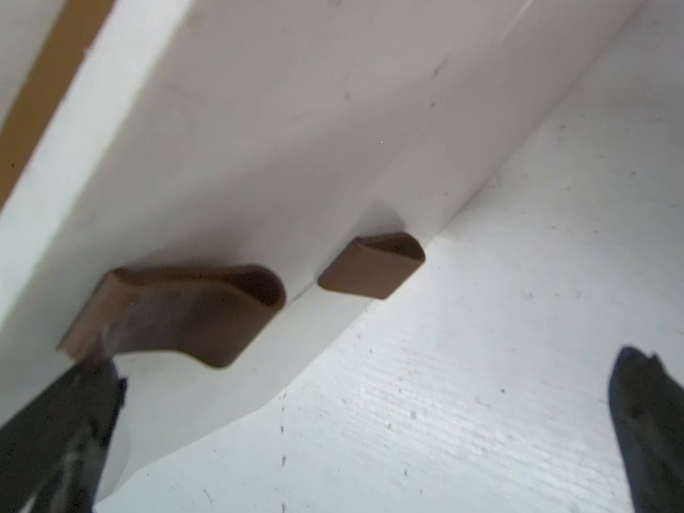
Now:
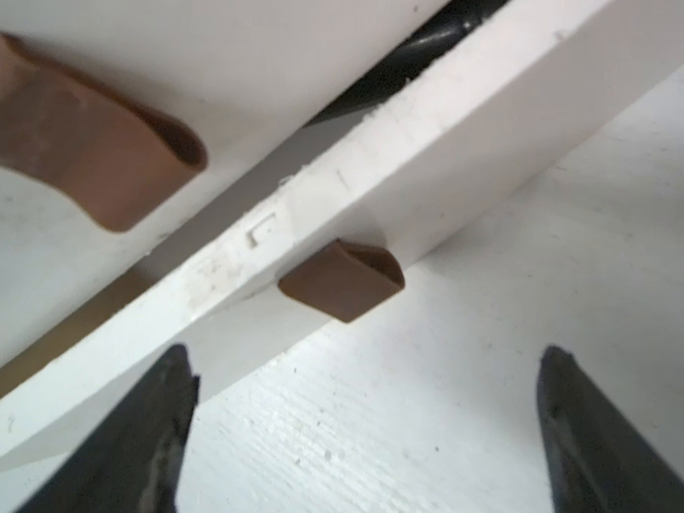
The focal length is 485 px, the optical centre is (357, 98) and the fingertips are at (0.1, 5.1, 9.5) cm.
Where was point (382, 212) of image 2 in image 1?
[396, 201]
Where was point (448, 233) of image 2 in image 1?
[460, 203]
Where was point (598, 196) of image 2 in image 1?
[598, 144]
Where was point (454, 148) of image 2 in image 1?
[449, 147]
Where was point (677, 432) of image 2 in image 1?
out of view
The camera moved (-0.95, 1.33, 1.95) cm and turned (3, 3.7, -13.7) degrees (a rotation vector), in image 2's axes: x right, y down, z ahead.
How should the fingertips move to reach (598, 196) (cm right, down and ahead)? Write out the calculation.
In image 1: (598, 144)
Lens distortion: small
Corrected for the turn = (598, 144) rotated by (-3, -3.7, 13.7) degrees = (542, 219)
Parallax in x = 542 - 598 = -56 px
Pixels from centre = 542 - 357 = 185 px
Depth = (focal length × move right - pixels from centre × move ahead) / parallax = (485 × (-0.95) - 185 × 1.95) / (-56) = (-460.75 - 360.75) / (-56) = -821.5 / (-56) = 14.7 cm
Right of the camera ≈ 7.3 cm
Down from the camera ≈ 2.8 cm
From the fingertips = (right, down, depth) - fingertips = (7.3, 2.8, 14.7) - (0.1, 5.1, 9.5) = (7.2, -2.3, 5.2) cm
Between the fingers? no
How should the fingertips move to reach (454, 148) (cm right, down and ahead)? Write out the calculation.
In image 1: (449, 147)
Lens distortion: small
Corrected for the turn = (449, 147) rotated by (-3, -3.7, 13.7) degrees = (401, 189)
Parallax in x = 401 - 454 = -53 px
Pixels from centre = 401 - 357 = 44 px
Depth = (focal length × move right - pixels from centre × move ahead) / parallax = (485 × (-0.95) - 44 × 1.95) / (-53) = (-460.75 - 85.8) / (-53) = -546.55 / (-53) = 10.3 cm
Right of the camera = (x - centre x) × depth / focal length = (454 - 357) × 10.3 / 485 = 2.1 cm
Down from the camera = (y - centre y) × depth / focal length = (148 - 98) × 10.3 / 485 = 1.1 cm
From the fingertips = (right, down, depth) - fingertips = (2.1, 1.1, 10.3) - (0.1, 5.1, 9.5) = (2.0, -4.0, 0.8) cm
Between the fingers? no
